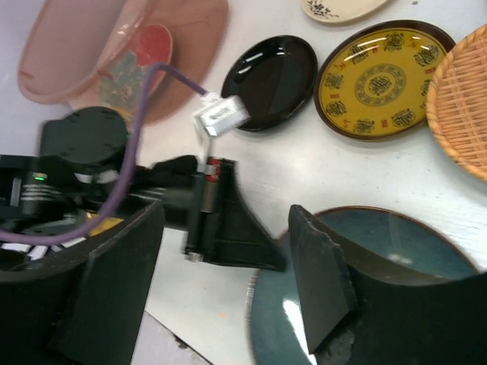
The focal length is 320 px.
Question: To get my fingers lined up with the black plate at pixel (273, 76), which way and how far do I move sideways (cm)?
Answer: right 5.3 centimeters

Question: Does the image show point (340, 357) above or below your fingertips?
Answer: below

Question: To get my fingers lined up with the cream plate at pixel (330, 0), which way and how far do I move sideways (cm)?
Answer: right 13.2 centimeters

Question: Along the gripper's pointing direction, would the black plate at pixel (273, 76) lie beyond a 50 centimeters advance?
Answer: no

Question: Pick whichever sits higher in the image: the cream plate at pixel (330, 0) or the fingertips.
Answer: the cream plate at pixel (330, 0)

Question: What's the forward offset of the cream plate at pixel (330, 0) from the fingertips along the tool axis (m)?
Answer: 0.386 meters

